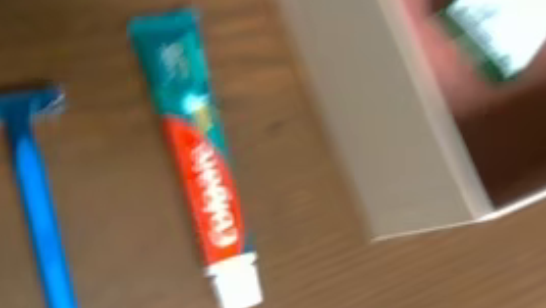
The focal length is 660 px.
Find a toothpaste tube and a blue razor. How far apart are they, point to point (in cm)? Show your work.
Toothpaste tube: pixel (164, 33), depth ≈ 31.7 cm
Blue razor: pixel (15, 107), depth ≈ 28.7 cm
Gap across the image ≈ 7.1 cm
Depth gap = 31.7 − 28.7 = 3.0 cm
Straight-line distance = √(gap across the image² + depth gap²) = √(7.1² + 3.0²) = 7.7 cm
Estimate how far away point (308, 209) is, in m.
0.334
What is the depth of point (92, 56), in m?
0.313
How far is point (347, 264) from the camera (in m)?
0.335
